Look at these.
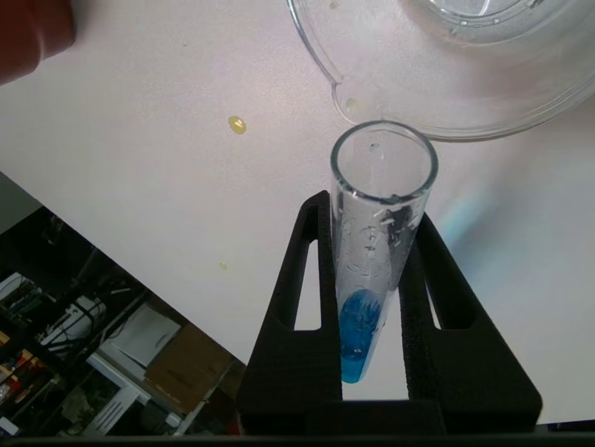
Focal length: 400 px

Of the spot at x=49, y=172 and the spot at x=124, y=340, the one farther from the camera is the spot at x=124, y=340.
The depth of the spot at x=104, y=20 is 21.9 cm.
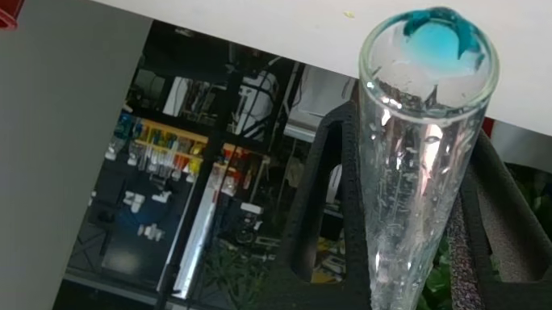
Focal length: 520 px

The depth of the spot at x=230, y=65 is 145.4 cm.
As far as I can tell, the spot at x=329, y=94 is 278.5 cm from the camera.
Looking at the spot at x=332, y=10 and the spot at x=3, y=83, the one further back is the spot at x=3, y=83.
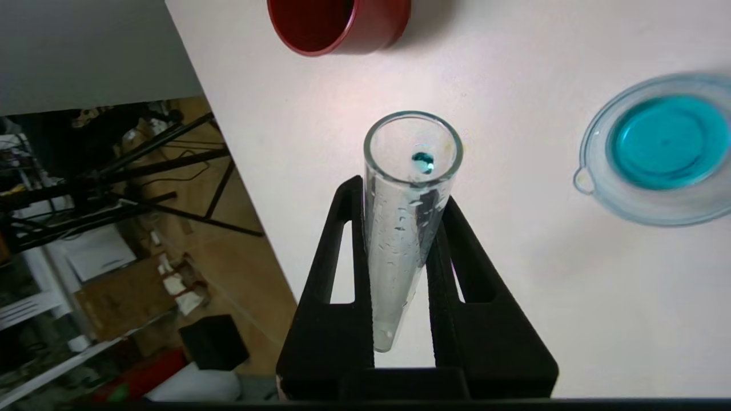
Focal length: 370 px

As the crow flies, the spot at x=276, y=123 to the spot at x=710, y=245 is 39.8 cm.
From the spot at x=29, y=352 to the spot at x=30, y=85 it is 243.8 cm.
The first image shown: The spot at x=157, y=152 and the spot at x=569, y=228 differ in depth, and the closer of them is the spot at x=569, y=228.
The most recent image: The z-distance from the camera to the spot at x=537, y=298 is 32.0 cm.
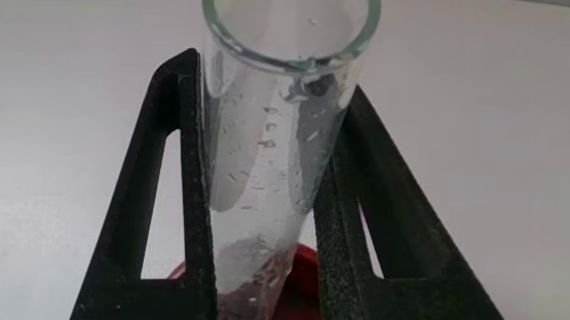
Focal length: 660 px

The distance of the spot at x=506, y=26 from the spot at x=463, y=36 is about 2.2 cm.
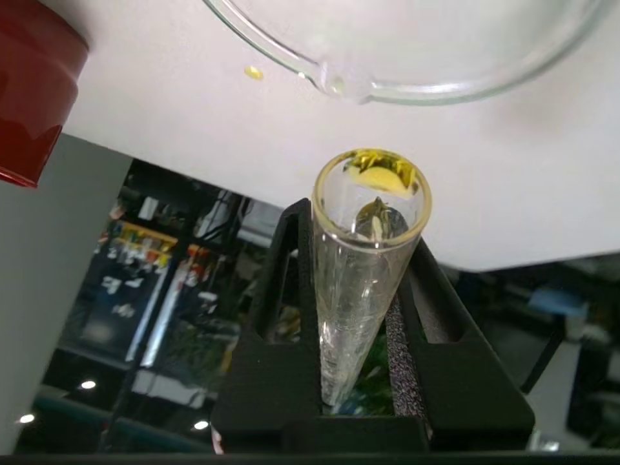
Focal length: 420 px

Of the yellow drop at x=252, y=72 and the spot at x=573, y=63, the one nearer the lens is the spot at x=573, y=63.
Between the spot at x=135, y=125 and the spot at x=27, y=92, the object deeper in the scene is the spot at x=135, y=125.
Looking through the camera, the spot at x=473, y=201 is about 28.3 cm away.
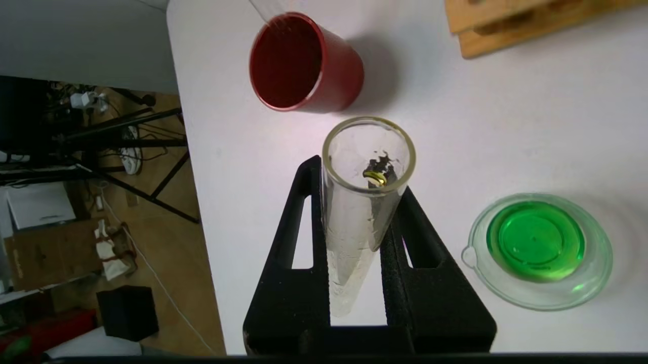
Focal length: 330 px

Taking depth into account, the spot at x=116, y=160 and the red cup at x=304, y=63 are 214.6 cm apart.
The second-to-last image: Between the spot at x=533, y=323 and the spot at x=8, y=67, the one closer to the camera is the spot at x=8, y=67.
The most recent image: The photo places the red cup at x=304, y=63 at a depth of 34.3 cm.
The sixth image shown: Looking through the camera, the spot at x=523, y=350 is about 28.6 cm away.
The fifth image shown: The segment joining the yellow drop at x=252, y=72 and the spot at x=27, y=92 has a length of 11.6 cm.
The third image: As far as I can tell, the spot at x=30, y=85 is 59.2 cm from the camera.
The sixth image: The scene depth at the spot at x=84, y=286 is 238.3 cm.
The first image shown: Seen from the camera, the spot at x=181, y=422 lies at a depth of 248.1 cm.
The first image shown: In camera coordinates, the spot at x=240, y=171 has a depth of 24.0 cm.
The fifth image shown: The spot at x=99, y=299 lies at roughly 393.0 cm from the camera.
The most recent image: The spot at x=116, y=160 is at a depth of 206.4 cm.
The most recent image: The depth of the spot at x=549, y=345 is 27.5 cm.
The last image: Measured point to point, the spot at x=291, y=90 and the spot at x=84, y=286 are 281.3 cm apart.
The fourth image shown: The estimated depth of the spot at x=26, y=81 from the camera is 35.3 cm.
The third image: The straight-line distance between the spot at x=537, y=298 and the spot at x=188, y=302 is 226.3 cm.
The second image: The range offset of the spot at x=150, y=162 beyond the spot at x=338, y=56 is 190.1 cm.
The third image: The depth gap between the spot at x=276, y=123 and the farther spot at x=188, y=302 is 175.3 cm.
